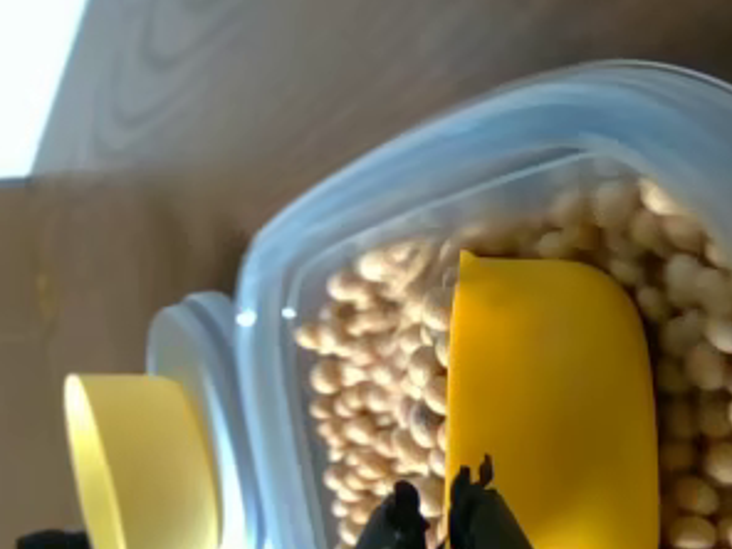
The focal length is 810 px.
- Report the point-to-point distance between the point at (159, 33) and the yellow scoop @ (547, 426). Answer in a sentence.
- It's about 44.1 centimetres.
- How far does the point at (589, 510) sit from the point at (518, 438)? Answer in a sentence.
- My estimate is 1.4 centimetres.
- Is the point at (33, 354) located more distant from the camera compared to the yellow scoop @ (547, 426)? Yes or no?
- Yes
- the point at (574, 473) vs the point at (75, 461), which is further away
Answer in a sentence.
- It would be the point at (75, 461).
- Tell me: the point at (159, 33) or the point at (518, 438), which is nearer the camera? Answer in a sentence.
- The point at (518, 438) sits closer.
